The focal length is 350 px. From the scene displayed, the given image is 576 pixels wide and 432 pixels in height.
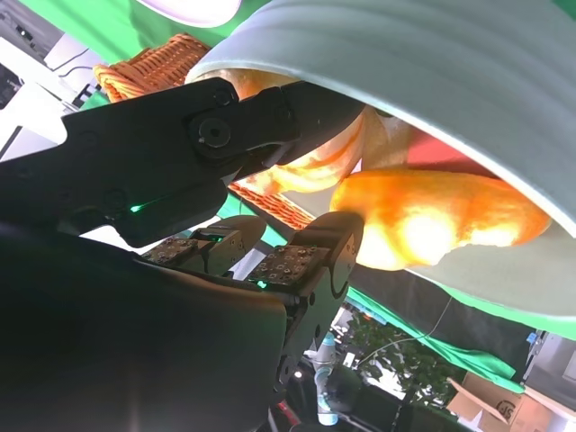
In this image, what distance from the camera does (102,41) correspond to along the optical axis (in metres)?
0.459

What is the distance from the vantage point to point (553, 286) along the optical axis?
16.1cm

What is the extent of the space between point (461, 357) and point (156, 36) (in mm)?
1109

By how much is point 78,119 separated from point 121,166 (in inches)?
0.48

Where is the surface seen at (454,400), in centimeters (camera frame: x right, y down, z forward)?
(94.8, 108.8, 203.4)

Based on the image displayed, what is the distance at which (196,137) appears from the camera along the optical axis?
7.5cm

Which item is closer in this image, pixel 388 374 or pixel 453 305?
pixel 453 305

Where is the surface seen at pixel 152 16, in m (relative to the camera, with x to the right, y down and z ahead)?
(-0.132, -0.188, 0.327)

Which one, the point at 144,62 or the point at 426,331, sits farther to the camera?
the point at 426,331

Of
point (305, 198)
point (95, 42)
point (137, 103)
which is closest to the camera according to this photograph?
point (137, 103)

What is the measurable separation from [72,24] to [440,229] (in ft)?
1.762

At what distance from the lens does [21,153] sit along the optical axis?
99.3 centimetres

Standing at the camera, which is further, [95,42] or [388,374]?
[388,374]

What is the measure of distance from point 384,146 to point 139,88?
0.200m

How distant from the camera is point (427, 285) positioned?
0.988 metres

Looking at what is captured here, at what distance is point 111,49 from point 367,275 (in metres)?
0.772

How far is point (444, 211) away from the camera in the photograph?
13.1 centimetres

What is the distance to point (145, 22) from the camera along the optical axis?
346 millimetres

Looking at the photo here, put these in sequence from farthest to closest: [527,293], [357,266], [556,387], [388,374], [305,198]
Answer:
[388,374] → [556,387] → [357,266] → [305,198] → [527,293]

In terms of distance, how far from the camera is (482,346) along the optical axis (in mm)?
1027

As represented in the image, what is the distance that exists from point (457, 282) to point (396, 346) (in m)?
4.058

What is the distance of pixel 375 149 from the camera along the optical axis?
178 mm

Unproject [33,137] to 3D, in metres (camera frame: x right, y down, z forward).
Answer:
(-0.767, -0.231, 1.023)
